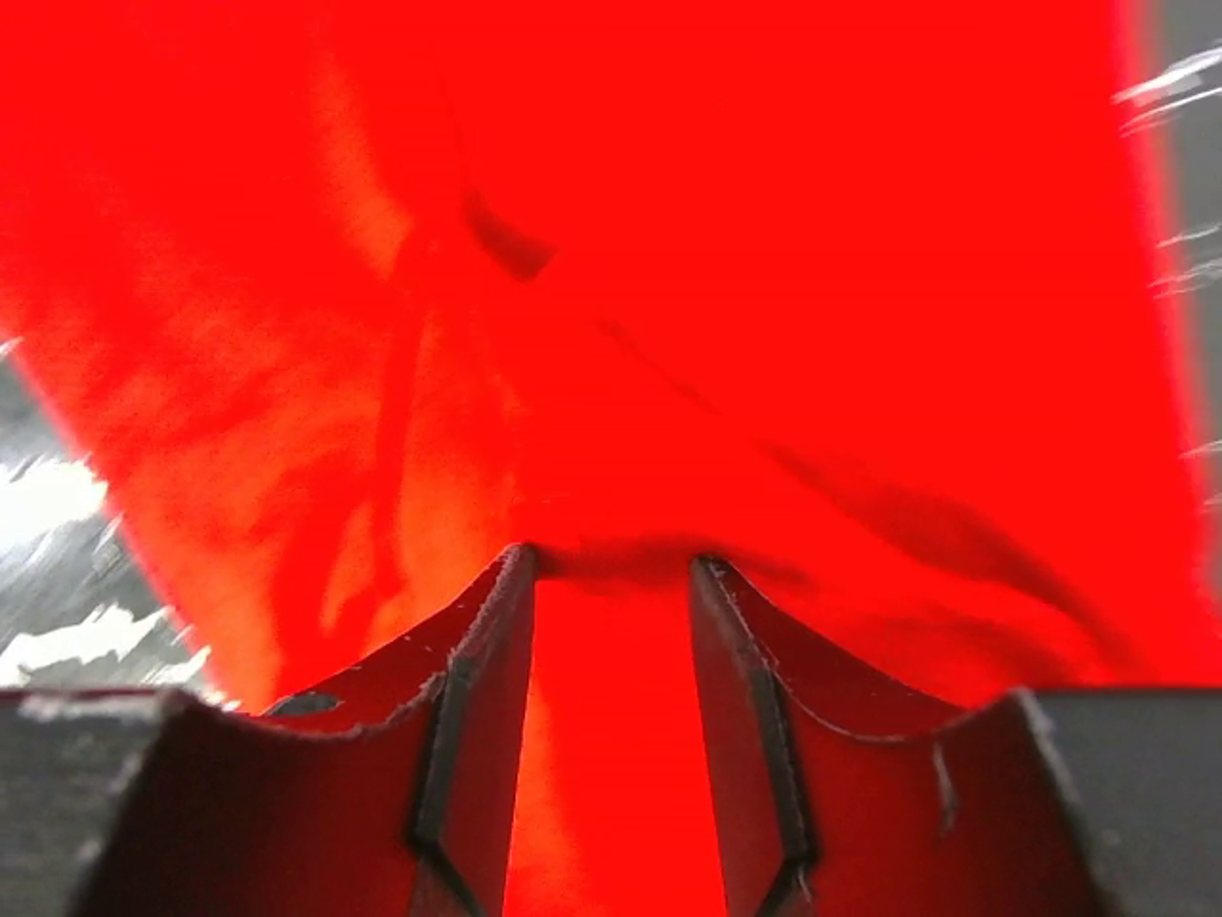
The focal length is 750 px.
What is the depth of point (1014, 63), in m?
0.136
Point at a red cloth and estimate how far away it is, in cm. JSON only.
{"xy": [837, 342], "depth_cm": 15.5}
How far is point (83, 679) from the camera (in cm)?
19.7
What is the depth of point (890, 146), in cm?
14.1
